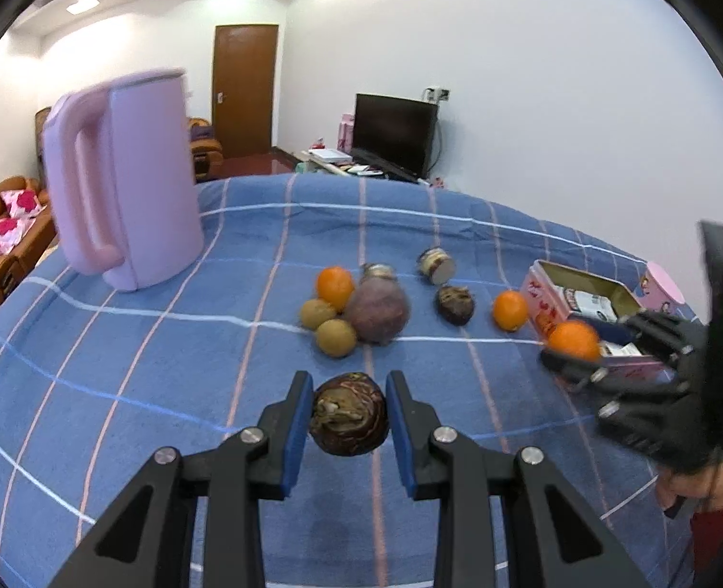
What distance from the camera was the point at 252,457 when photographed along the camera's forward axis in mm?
65

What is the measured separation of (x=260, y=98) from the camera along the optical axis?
3.279 meters

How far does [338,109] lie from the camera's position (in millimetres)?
2288

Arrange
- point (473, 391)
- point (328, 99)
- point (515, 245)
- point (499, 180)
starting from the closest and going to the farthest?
point (473, 391) < point (515, 245) < point (499, 180) < point (328, 99)

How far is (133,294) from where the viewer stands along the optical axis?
9.14 inches

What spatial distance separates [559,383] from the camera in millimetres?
215

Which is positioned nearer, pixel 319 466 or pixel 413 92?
pixel 319 466

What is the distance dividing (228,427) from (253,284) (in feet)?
0.474

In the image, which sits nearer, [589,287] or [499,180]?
[589,287]

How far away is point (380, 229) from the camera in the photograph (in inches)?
13.36

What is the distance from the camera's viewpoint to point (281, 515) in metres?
0.118

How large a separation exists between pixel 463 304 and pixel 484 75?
1514 mm

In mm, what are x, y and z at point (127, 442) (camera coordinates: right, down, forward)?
(-146, 92, 122)

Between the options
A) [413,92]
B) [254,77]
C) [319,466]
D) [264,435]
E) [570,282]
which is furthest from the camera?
[254,77]

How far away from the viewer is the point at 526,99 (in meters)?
0.974

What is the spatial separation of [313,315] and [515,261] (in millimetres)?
285

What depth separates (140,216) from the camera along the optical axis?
20.8cm

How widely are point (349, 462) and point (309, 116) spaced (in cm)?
339.4

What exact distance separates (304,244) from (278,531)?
281 millimetres

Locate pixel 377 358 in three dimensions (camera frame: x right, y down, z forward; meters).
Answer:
(0.012, 0.049, 0.217)

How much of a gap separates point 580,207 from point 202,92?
4182 mm

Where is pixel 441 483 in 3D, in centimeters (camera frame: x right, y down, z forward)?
(2.2, 4.9, 6.3)

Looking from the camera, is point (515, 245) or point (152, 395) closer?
point (152, 395)
